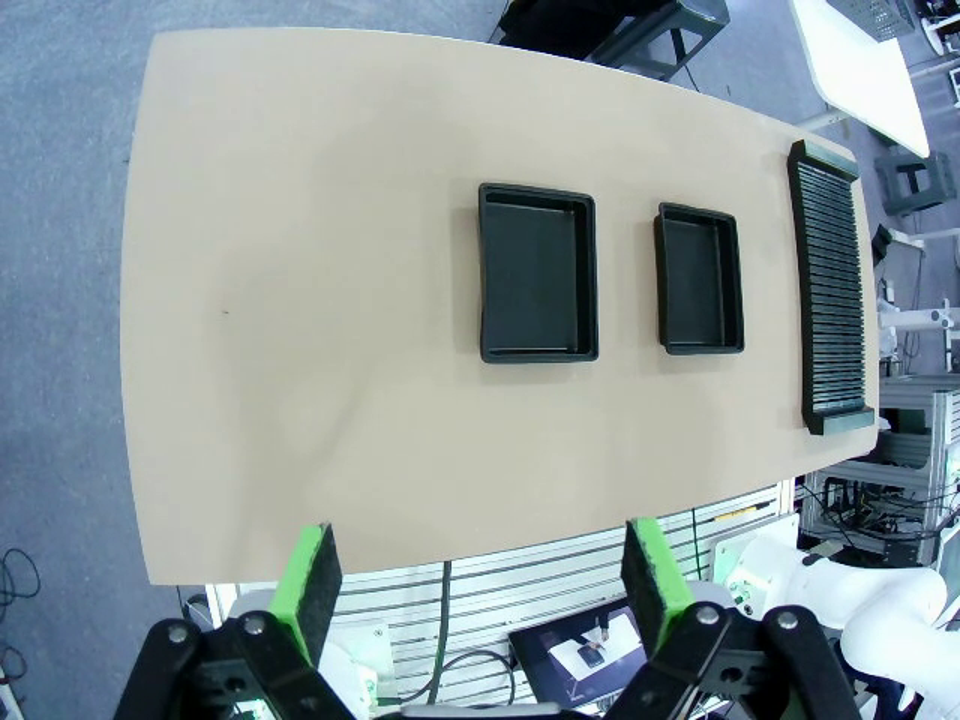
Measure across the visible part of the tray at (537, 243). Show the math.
True size ≈ 12.7 cm
Edges: (484, 273), (595, 272)
Size in pixels = √((595 − 484)² + (273 − 272)²) = 111 px
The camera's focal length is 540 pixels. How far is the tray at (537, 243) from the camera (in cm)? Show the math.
Distance from the camera = focal length × true size / size in pixels = 540 × 12.7 / 111 = 61.8 cm
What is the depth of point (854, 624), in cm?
58.2
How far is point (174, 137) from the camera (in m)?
0.456
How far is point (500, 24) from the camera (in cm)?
147.9
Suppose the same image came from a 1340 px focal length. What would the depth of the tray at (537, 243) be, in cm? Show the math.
Distance from the camera = focal length × true size / size in pixels = 1340 × 12.7 / 111 = 153.3 cm
